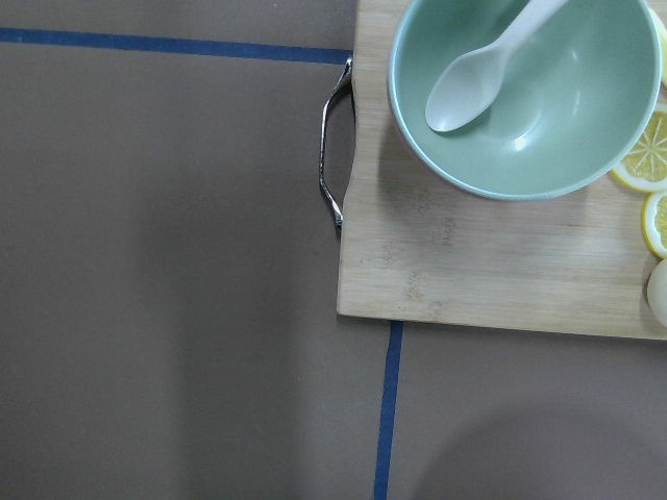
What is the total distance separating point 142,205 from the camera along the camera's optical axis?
13.72 inches

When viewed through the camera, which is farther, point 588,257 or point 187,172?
point 187,172

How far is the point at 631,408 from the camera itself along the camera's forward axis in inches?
13.27

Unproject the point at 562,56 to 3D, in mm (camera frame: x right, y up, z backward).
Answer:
(134, 113, -283)

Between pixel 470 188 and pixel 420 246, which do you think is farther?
pixel 420 246

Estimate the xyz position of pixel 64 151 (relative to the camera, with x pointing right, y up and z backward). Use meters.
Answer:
(-0.196, 0.070, -0.349)

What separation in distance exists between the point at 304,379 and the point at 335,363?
2.5 cm

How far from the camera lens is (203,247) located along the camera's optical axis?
348 millimetres

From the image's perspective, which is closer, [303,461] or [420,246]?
[420,246]

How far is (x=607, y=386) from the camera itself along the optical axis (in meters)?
0.337

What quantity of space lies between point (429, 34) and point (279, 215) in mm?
152

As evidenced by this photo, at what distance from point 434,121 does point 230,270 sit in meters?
0.173

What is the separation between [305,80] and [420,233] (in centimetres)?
13.4

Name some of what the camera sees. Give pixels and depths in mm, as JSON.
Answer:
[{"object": "wooden board", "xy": [500, 271], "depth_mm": 324}, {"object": "green bowl", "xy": [563, 116], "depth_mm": 286}]

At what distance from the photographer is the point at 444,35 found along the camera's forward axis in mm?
281

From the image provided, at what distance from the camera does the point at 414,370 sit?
34.4 centimetres

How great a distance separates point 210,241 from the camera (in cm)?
34.7

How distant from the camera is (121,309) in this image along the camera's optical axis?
13.92 inches
